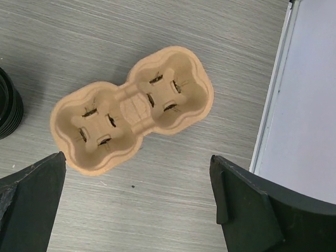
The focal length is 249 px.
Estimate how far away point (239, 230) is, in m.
0.10
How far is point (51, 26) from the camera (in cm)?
35.8
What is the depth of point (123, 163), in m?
0.39
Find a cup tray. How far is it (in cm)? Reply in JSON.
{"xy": [130, 108], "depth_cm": 31.4}
